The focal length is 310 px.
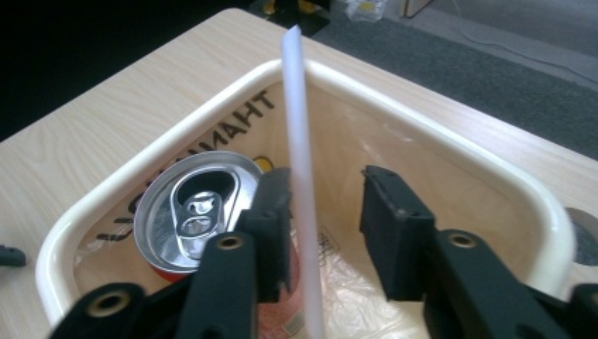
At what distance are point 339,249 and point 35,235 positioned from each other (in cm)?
29.8

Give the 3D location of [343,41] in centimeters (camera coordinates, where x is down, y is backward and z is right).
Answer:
(-61.8, -148.1, 21.7)

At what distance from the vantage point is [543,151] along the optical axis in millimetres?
291

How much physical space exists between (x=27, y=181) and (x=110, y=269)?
0.29 metres

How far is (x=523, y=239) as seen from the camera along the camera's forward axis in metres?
0.12

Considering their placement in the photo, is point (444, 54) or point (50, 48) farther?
point (444, 54)

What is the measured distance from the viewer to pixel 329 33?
1533mm

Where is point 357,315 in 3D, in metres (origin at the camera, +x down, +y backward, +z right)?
(0.108, -0.225, 0.043)

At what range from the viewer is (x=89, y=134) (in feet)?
1.23

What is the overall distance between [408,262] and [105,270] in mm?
140

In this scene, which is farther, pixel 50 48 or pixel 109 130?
pixel 50 48

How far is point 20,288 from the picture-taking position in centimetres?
27.2

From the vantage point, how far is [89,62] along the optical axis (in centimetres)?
83.3

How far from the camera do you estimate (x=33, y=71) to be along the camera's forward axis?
2.507ft

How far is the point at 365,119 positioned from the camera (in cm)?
16.0

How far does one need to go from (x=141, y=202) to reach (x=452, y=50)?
154.5cm

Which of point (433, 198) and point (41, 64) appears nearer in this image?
point (433, 198)
